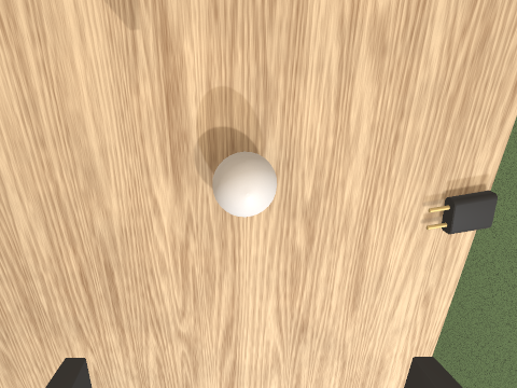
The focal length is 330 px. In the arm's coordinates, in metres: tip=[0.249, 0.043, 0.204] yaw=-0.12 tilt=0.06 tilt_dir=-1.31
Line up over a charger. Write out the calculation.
Charger: at (466, 212)
Spot straight below the gripper: (222, 195)
Offset right in the picture ~ 0.239 m
Offset up in the picture ~ -0.034 m
Picture right, in the arm's axes = (cos(yaw), sin(yaw)) = (cos(-0.12), sin(-0.12)) = (0.993, -0.120)
Picture up, in the arm's axes = (-sin(yaw), cos(yaw)) = (0.120, 0.993)
Move = offset right * picture right + offset up * picture up = 0.239 * (0.993, -0.120) + (-0.034) * (0.120, 0.993) = (0.233, -0.062) m
New position = tip + move = (0.249, 0.043) + (0.233, -0.062) = (0.482, -0.019) m
Length of the move = sqrt(0.233**2 + (-0.062)**2) = 0.241 m
Already lined up (within 0.02 m)? 0.241 >= 0.02, so no
